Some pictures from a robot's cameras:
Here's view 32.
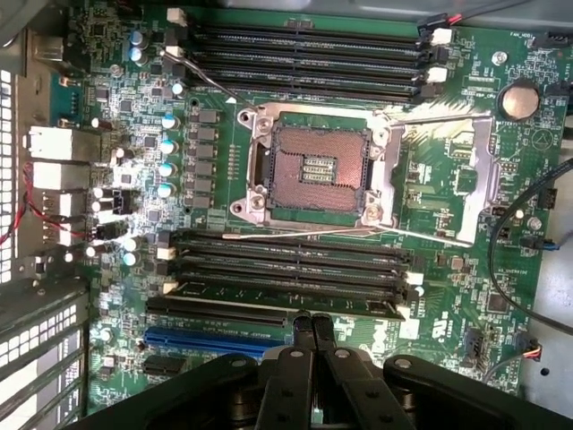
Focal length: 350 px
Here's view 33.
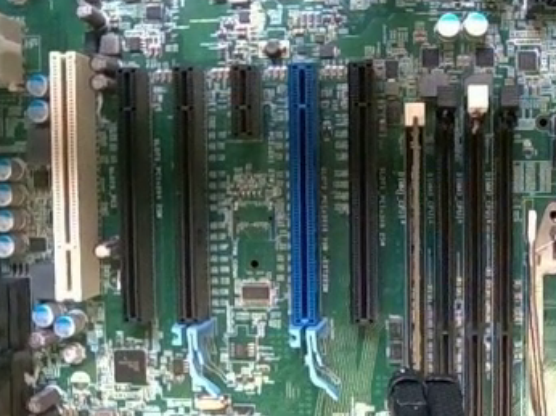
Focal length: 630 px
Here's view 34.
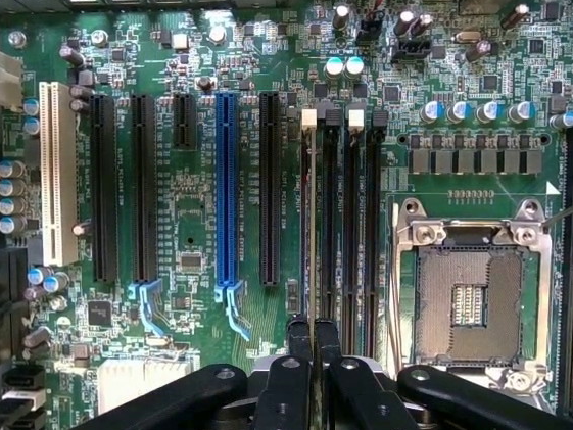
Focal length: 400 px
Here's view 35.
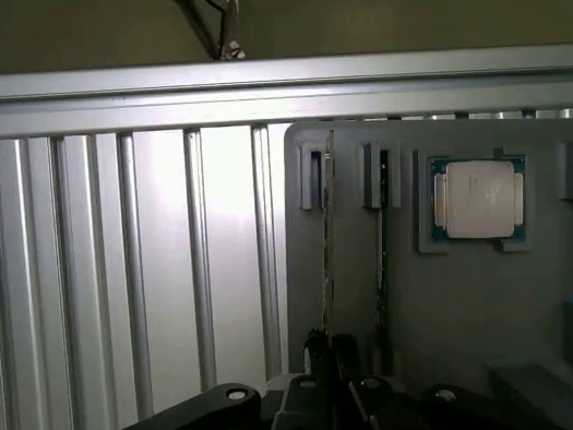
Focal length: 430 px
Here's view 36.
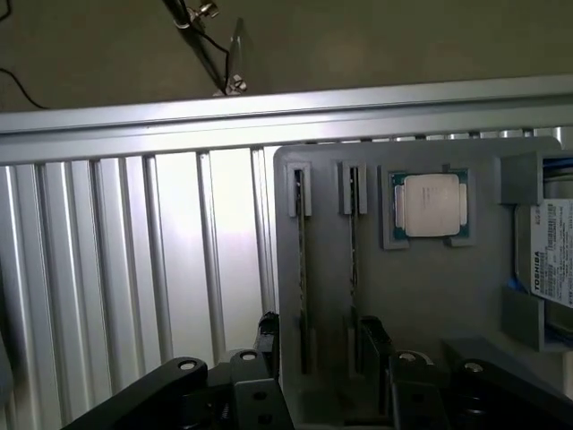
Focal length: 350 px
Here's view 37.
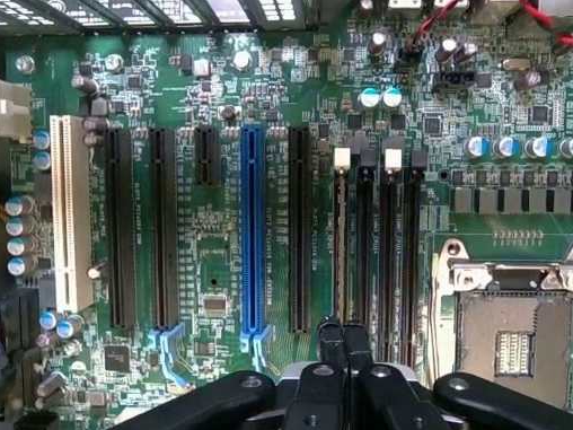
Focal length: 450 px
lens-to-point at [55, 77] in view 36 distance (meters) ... 1.105
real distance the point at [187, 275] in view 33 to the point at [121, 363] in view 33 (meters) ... 0.044
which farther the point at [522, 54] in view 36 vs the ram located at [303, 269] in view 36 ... point at [522, 54] in view 36
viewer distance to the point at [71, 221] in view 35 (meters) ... 0.252
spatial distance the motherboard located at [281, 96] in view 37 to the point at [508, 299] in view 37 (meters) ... 0.134
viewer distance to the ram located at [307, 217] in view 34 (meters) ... 0.194
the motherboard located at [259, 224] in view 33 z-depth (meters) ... 0.230
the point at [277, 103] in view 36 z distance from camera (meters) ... 0.255
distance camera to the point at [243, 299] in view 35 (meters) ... 0.255
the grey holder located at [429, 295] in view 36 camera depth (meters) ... 0.251
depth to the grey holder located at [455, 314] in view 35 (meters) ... 0.242
